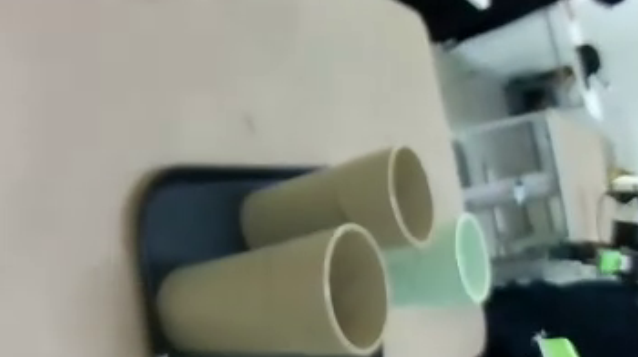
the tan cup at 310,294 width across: 7.5 centimetres
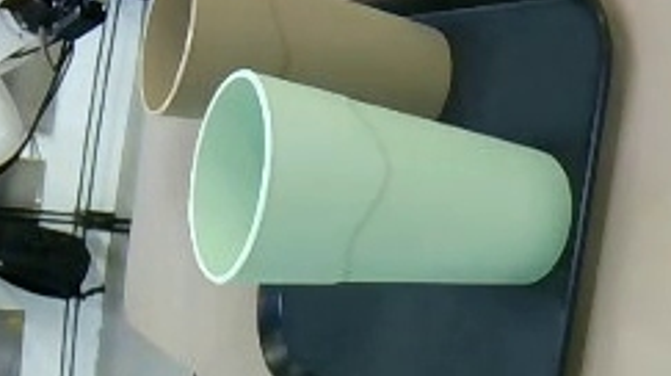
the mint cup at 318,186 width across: 7.2 centimetres
